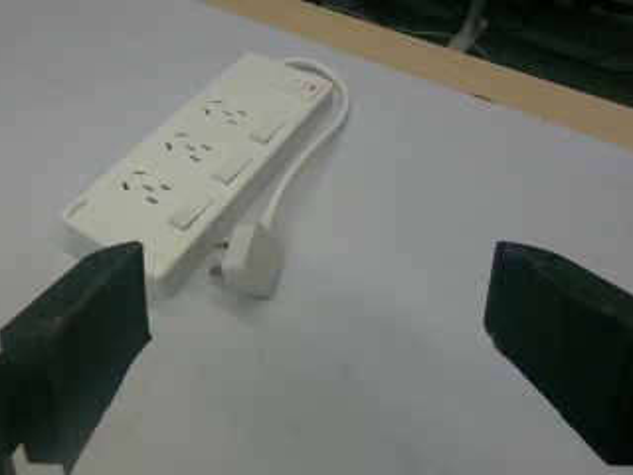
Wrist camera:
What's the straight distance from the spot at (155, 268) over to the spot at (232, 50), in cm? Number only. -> 26.0
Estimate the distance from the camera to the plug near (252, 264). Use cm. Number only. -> 24.1
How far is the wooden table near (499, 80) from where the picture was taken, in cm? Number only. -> 44.4
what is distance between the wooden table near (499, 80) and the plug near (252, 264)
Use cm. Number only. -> 34.3
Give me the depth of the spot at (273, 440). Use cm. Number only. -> 21.6
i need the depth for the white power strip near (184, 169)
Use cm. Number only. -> 28.3
